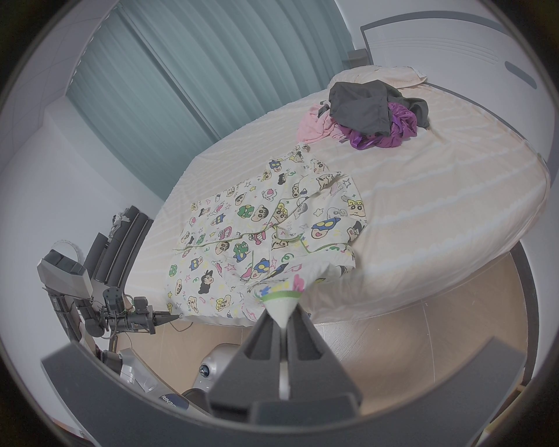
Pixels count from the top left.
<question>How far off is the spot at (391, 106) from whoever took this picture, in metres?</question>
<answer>Its depth is about 0.280 metres.</answer>
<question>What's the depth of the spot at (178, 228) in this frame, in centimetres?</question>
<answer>Around 59.3 centimetres.</answer>
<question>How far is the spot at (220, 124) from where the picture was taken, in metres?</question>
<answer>Looks like 1.400 metres.</answer>
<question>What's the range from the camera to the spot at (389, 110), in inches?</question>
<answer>The camera is 10.9 inches from the spot at (389, 110).</answer>
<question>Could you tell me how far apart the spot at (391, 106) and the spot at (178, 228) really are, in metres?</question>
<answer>Straight line: 0.879 metres.</answer>
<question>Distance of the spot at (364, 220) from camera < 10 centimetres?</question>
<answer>no</answer>
